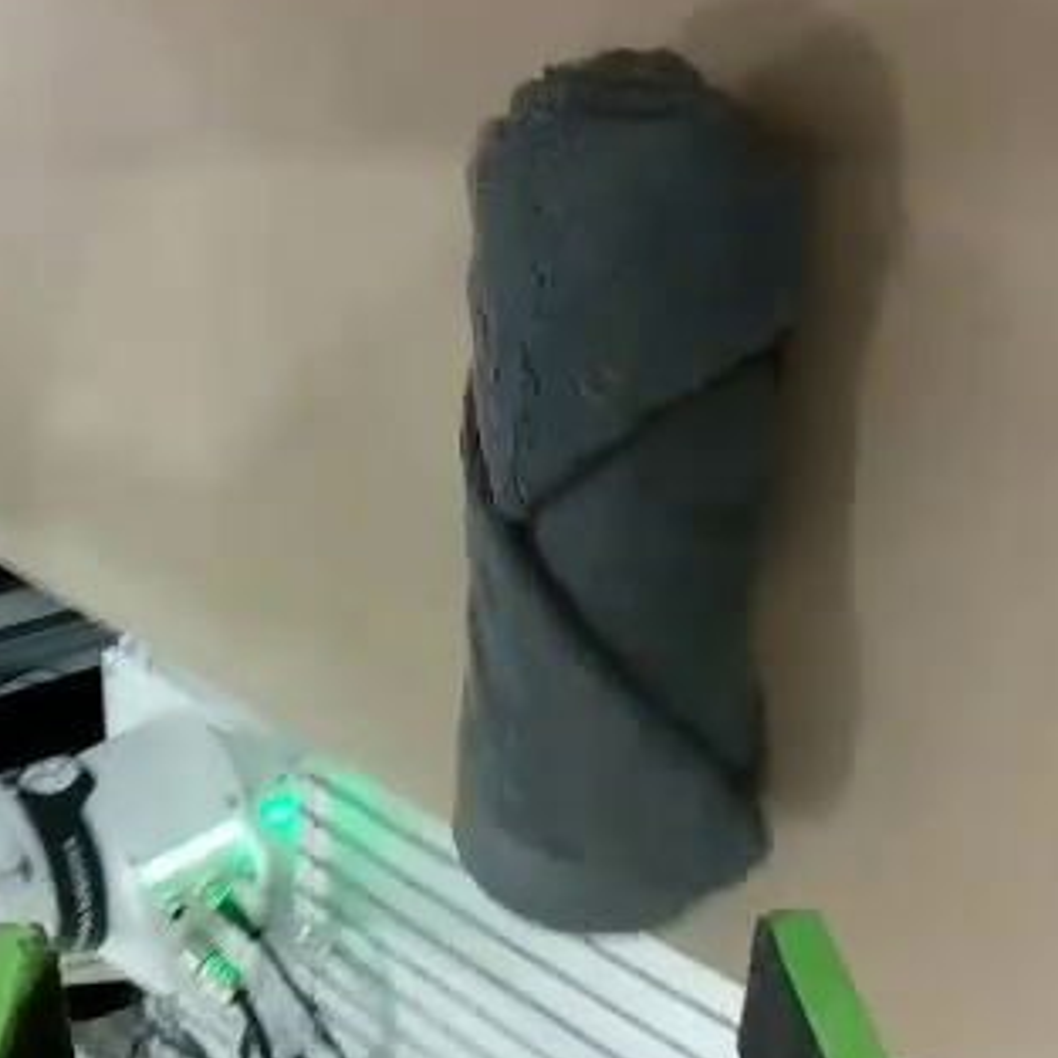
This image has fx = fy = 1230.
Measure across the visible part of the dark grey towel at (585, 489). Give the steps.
Physical span ~ 6.6 cm
Edges: (469, 486), (767, 494)
Span in the image = sqrt((767 - 469)**2 + (494 - 486)**2) = 298 px
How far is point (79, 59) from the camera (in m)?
0.506
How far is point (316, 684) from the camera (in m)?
0.472
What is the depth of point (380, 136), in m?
0.374
